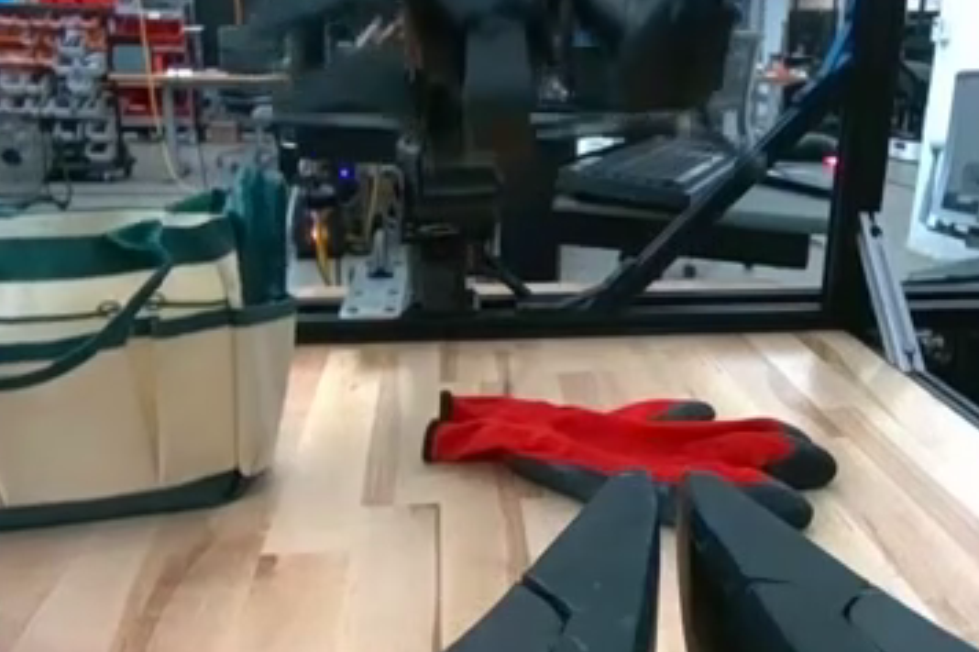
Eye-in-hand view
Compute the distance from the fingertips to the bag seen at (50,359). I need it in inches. 14.1
